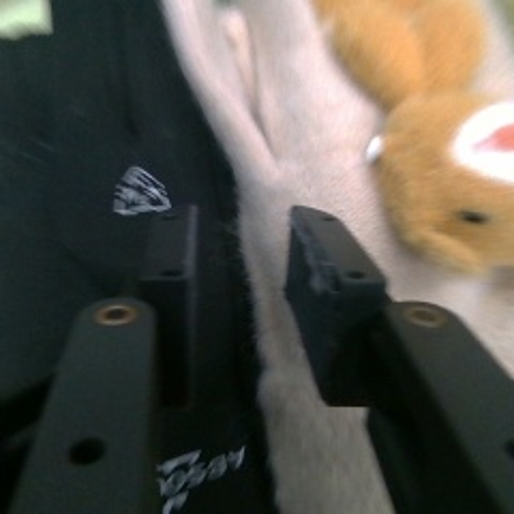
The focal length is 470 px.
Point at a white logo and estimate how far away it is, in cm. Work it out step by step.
Location: (140, 198)
Edge pixels: (116, 191), (165, 191)
Span in the image = 165 - 116 = 49 px
Real span: about 1.4 cm
Distance = focal length * real span / span in the image = 470 * 1.4 / 49 = 13.4 cm
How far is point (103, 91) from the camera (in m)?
0.14
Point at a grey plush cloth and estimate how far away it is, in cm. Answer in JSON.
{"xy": [294, 118], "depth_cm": 13.5}
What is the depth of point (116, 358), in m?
0.07
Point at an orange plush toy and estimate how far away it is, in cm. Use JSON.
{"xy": [470, 153], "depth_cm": 12.6}
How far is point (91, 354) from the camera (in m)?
0.07
